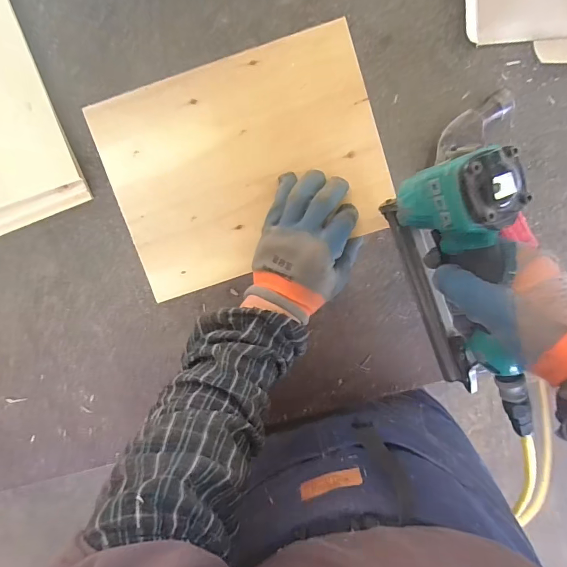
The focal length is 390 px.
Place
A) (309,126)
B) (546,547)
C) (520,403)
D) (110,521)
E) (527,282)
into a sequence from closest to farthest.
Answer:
(110,521) → (527,282) → (520,403) → (309,126) → (546,547)

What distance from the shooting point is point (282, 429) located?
53.9cm

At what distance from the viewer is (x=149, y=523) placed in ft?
0.811

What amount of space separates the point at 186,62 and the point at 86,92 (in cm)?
12.1

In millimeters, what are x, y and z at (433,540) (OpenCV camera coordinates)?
(105, 181, 278)

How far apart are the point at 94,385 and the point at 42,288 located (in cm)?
13.9

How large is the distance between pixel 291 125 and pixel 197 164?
11.4cm

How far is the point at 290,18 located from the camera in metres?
0.456

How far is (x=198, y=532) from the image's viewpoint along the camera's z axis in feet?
0.857

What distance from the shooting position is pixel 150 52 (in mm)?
458

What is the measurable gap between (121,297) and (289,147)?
273 mm

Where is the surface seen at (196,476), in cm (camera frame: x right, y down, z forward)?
(-6.0, 13.3, 27.2)

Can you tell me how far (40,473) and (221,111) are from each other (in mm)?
533

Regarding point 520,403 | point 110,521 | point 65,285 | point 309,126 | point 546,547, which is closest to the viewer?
point 110,521

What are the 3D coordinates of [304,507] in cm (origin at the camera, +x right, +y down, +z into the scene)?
(1.9, 20.3, 35.9)

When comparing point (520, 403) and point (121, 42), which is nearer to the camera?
point (520, 403)

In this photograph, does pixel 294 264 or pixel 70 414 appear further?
pixel 70 414

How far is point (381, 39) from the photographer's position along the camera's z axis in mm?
454

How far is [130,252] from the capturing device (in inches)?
19.18

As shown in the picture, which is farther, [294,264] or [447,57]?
[447,57]

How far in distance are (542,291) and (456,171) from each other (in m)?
0.112

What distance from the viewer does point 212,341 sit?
38.3cm

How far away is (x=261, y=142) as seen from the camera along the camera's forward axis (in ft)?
1.444
